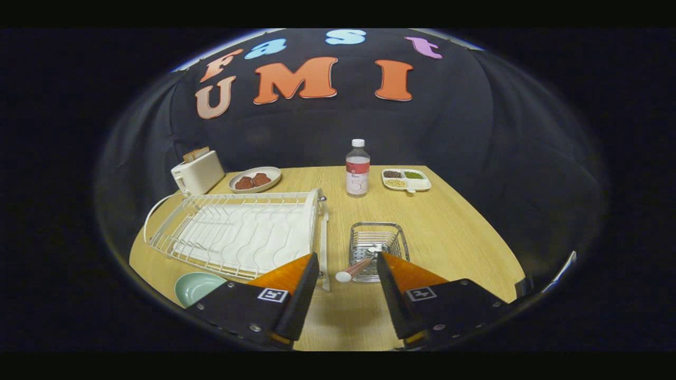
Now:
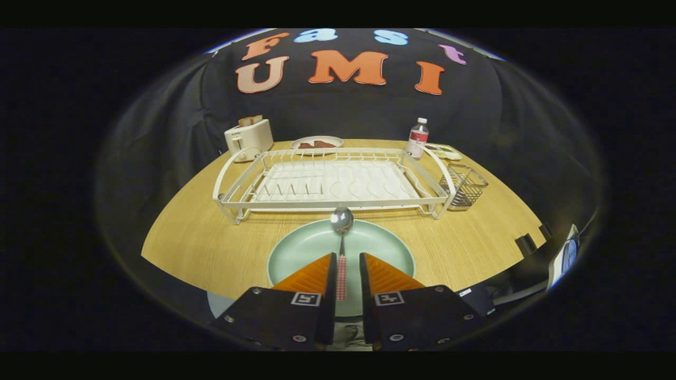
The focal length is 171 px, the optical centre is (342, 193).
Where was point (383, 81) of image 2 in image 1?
[333, 92]
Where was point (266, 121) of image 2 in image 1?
[212, 153]
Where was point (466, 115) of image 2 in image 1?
[450, 122]
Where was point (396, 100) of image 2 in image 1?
[353, 113]
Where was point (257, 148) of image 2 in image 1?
[197, 186]
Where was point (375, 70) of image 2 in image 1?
[322, 79]
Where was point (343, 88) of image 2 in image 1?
[290, 107]
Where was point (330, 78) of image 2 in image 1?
[274, 96]
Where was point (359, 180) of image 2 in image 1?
[264, 228]
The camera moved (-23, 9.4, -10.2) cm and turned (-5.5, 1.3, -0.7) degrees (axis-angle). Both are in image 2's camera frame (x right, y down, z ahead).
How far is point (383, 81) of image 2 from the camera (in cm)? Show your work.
In image 1: (333, 92)
Lens distortion: too large to triangulate
Depth by eye ≈ 61.3 cm
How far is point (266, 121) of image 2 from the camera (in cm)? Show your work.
In image 1: (212, 153)
Lens distortion: too large to triangulate
Depth by eye ≈ 57.9 cm
